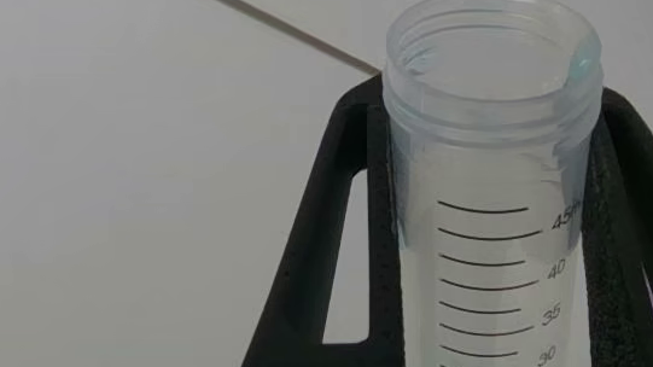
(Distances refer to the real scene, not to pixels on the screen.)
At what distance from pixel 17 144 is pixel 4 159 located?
0.41 inches

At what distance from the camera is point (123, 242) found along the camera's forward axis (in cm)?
37.6

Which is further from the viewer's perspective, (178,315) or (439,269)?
(178,315)

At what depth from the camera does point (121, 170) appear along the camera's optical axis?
35.7 centimetres

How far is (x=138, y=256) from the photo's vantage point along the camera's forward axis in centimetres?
38.1

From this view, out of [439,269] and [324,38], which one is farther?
[324,38]

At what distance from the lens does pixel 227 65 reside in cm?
33.0

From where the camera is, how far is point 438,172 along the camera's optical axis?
11.2 cm

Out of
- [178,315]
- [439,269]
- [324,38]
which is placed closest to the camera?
[439,269]

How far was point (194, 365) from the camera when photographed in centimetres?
41.8

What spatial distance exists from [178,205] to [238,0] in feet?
0.336

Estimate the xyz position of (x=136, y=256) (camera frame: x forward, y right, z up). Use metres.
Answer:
(0.381, -0.087, -0.033)

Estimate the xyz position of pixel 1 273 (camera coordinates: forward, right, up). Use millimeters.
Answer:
(385, -149, -41)

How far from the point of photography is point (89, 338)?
1.334ft

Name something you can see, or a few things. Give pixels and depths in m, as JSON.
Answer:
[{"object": "emptied test tube", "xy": [490, 207], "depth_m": 0.112}]

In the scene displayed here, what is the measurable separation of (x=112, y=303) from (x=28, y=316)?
0.134ft

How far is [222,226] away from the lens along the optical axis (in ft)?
1.221
